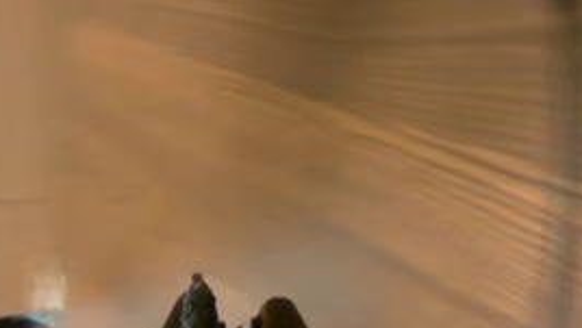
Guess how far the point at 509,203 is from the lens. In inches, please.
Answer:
about 13.2 inches
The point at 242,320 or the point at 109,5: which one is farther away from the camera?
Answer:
the point at 109,5
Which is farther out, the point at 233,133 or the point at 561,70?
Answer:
the point at 233,133
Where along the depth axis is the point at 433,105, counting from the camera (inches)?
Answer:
about 14.5 inches
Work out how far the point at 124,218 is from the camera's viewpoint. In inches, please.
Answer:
about 28.0 inches
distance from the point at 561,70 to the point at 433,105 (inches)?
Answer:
about 3.0 inches
